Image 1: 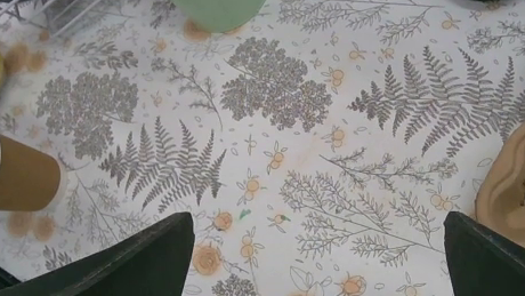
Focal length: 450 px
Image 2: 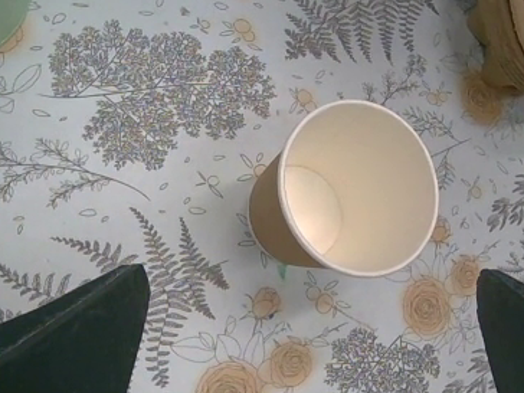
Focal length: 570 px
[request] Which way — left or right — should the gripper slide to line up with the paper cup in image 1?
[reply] Left.
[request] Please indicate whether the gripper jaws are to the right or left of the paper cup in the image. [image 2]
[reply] Left.
